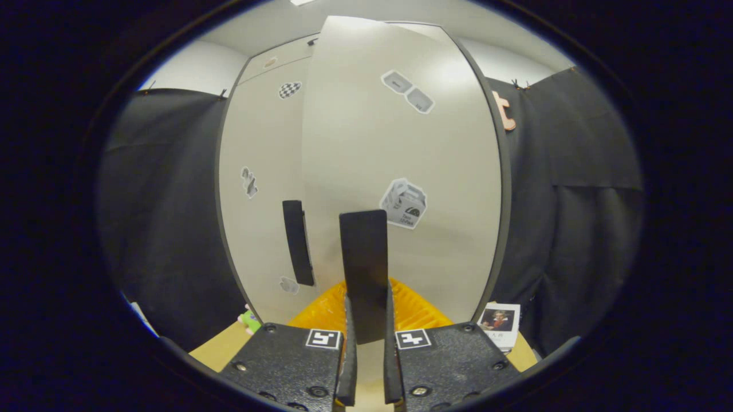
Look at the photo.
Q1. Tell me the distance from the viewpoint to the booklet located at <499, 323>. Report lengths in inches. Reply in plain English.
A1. The depth of the booklet located at <499, 323> is 15.4in.

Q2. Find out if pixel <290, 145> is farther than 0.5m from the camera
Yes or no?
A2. No.

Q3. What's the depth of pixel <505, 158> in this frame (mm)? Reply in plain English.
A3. Looking through the camera, pixel <505, 158> is about 197mm away.

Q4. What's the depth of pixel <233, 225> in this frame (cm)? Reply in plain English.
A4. Along the camera's viewing axis, pixel <233, 225> is 29.5cm out.

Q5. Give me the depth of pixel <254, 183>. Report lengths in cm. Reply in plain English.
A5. From where the picture was taken, pixel <254, 183> is about 27.2cm away.

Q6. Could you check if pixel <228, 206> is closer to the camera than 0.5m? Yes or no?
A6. Yes.

